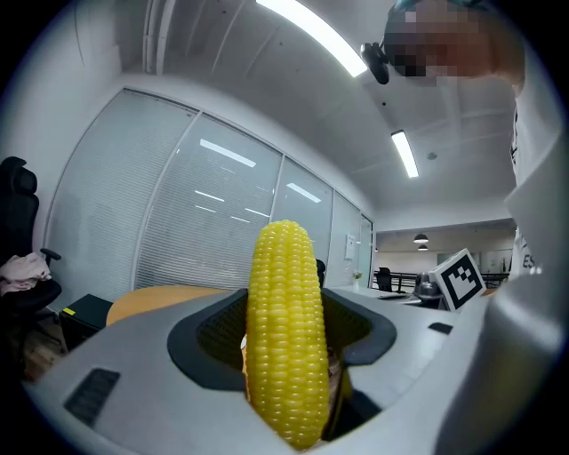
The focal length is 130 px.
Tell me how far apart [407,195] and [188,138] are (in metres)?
4.581

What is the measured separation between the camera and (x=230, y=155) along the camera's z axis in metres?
1.183

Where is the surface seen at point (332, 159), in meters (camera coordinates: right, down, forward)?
(0.873, -1.229, 2.248)

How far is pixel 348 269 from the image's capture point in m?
2.219

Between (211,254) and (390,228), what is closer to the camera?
(211,254)

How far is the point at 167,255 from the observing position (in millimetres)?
826

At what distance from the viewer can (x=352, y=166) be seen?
265.2 cm

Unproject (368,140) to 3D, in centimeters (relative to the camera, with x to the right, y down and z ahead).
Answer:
(162.9, -166.0, 209.7)

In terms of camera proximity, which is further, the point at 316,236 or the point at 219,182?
the point at 316,236

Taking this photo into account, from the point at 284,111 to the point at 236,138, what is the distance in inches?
41.77

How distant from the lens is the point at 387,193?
10.110ft

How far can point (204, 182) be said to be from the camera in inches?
40.66

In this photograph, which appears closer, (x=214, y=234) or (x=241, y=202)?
(x=214, y=234)

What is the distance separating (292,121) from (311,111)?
1.779ft

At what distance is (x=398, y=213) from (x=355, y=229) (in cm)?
161.8

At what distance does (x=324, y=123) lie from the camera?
6.663ft

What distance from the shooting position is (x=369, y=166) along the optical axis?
2.540 meters

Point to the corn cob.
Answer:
(286, 337)
